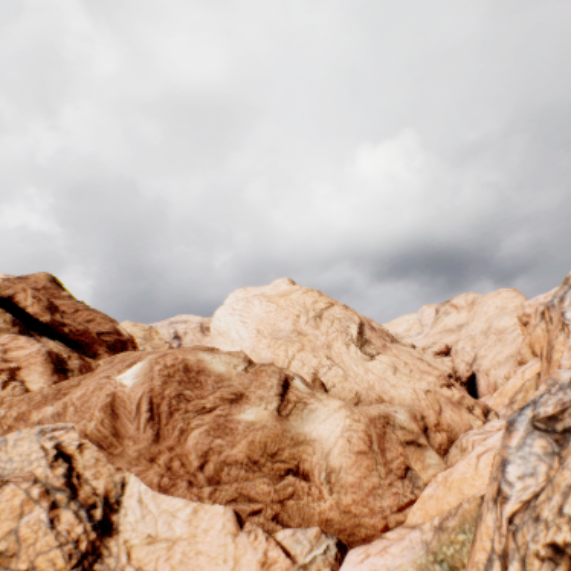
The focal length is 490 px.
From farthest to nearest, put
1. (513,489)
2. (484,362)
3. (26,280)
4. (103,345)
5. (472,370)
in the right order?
(472,370), (484,362), (26,280), (103,345), (513,489)

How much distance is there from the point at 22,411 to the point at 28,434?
7.12m

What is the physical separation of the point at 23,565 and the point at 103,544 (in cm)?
278

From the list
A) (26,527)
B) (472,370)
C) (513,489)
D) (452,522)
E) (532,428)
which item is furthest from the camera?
(472,370)

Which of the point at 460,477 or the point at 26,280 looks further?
the point at 26,280

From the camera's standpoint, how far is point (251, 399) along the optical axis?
2598 cm

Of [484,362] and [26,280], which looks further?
[484,362]

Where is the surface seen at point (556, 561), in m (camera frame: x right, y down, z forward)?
(5.17, 5.29, 8.14)

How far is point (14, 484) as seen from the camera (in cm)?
2217

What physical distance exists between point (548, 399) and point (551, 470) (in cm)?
205

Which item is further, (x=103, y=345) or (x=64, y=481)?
(x=103, y=345)

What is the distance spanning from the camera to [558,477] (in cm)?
903

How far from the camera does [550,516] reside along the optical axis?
861cm

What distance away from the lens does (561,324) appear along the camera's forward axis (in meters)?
34.1

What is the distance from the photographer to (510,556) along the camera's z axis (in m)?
9.28

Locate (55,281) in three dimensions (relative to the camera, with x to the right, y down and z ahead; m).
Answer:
(-22.43, 0.13, 53.84)

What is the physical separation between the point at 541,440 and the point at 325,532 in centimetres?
1485

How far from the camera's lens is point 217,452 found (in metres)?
24.1

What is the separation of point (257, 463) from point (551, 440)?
1575cm

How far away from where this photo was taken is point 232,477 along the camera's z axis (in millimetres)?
23598

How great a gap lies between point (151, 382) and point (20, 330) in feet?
68.2

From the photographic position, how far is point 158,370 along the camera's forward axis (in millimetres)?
26287

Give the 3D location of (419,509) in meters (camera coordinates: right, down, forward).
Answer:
(6.89, 11.62, 23.37)
